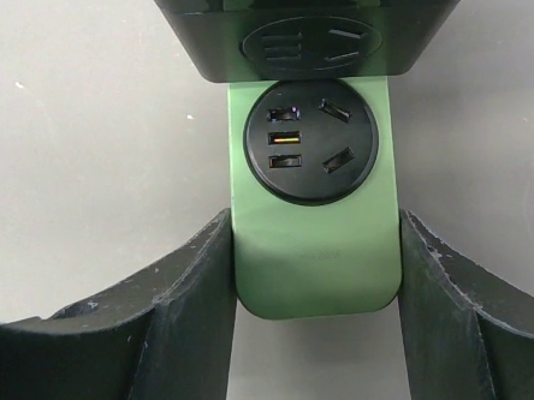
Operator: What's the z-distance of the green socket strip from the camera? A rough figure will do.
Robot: 12 centimeters
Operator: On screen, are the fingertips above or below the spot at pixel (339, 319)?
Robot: above
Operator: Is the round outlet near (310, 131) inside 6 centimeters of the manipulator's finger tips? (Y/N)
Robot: Y
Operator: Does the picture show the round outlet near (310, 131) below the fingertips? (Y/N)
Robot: N
